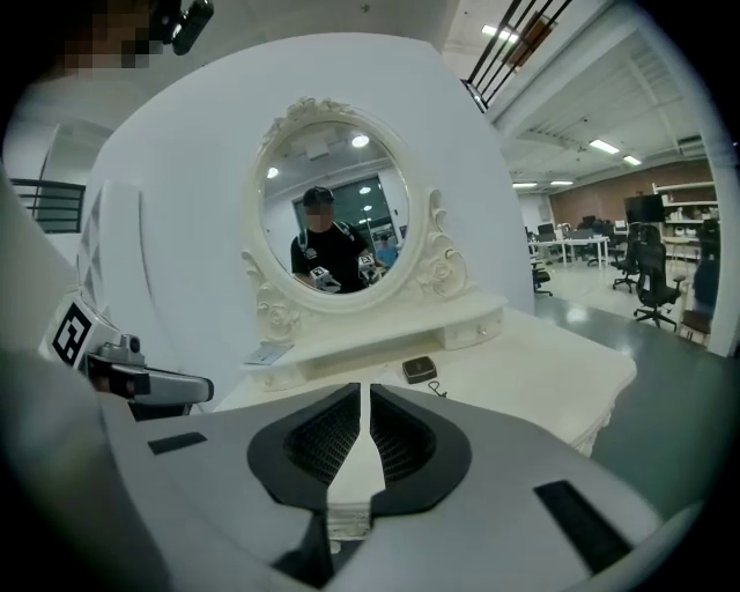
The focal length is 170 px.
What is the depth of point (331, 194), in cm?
47.6
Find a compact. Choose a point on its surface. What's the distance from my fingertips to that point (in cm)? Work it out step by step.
Where the fingertips would meet: at (357, 380), depth ≈ 10.7 cm
Compact: at (417, 368), depth ≈ 35.7 cm
Ahead = object depth - fingertip depth = 35.7 - 10.7 = 25.0 cm
Right of the fingertips ≈ 11.5 cm
Down from the fingertips ≈ 9.9 cm
Distance = √(ahead² + right² + down²) = √(25.0² + 11.5² + 9.9²) = 29.2 cm
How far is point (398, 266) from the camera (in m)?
0.47
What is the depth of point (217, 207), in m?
0.48
